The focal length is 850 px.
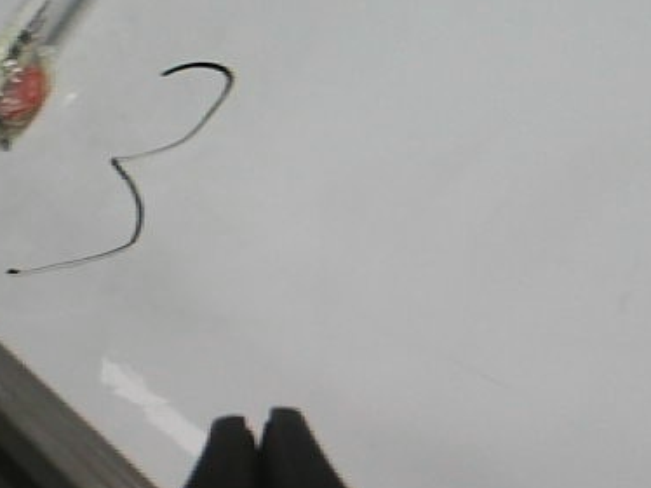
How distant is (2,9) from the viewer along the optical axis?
433 mm

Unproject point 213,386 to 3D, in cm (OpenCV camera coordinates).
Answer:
(-3.9, 4.9, 29.3)

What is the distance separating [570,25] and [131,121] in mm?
180

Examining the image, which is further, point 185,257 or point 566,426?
point 185,257

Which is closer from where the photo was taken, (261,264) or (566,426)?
(566,426)

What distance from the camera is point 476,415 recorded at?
26.0 centimetres

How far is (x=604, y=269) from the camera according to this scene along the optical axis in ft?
0.873

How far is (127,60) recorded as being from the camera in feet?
1.250

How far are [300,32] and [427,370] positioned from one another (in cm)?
15.6

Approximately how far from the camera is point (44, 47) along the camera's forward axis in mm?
390

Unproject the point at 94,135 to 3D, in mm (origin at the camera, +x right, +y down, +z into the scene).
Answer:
(-101, -48, 368)

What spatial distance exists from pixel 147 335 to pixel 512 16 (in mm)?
177

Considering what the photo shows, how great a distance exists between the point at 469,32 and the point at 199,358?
0.155 meters

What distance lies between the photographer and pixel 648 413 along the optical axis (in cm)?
24.5

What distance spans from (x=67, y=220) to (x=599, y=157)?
20.8 cm

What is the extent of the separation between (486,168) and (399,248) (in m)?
0.040

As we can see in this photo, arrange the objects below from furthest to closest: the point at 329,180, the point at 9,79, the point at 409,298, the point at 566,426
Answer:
the point at 9,79, the point at 329,180, the point at 409,298, the point at 566,426

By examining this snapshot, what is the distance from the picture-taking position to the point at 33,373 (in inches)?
12.64

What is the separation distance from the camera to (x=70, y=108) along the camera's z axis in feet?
1.249

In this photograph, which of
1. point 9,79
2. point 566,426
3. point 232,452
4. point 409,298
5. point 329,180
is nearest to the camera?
point 232,452

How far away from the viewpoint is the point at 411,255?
0.948ft

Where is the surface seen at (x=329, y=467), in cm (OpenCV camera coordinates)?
(0.0, 2.5, 9.4)
